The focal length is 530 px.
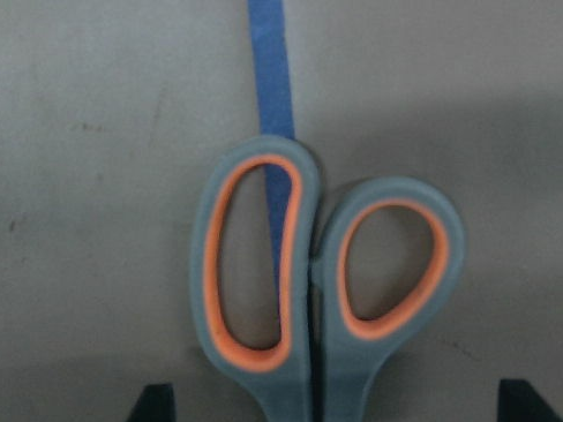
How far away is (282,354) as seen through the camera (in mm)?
160

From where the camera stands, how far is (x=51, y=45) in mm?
155

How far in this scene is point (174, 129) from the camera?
0.16 metres

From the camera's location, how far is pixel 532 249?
0.16m

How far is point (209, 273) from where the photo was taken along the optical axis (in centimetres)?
16.1

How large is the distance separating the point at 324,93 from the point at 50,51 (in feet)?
0.26

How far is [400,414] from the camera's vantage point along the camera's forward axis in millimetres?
170

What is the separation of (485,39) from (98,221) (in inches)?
4.92

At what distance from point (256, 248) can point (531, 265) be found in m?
0.08

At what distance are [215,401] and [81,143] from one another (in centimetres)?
9.0

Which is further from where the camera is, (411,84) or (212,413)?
(212,413)

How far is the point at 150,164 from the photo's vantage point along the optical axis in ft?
0.52

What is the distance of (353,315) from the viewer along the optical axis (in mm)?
164

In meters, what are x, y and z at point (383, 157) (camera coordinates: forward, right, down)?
(0.156, 0.030, -0.016)

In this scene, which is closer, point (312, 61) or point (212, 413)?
point (312, 61)

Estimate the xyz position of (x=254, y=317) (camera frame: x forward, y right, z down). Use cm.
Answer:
(16.6, -0.8, 3.3)

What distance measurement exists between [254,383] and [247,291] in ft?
0.09

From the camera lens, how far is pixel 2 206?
6.44 inches

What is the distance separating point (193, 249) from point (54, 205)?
0.04 m

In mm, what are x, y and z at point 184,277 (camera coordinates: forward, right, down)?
(165, -30, 20)
